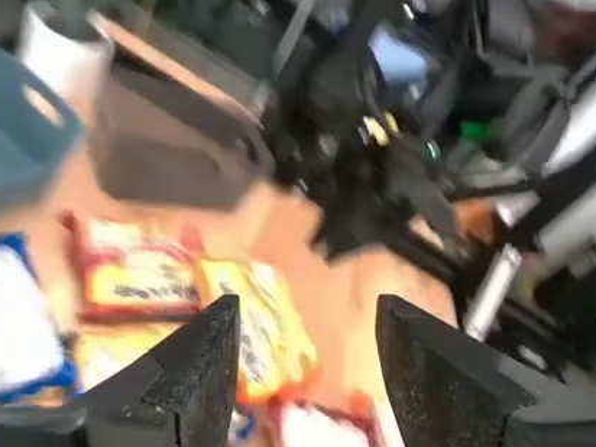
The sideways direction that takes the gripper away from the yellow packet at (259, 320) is right.
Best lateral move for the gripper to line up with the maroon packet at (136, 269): left.
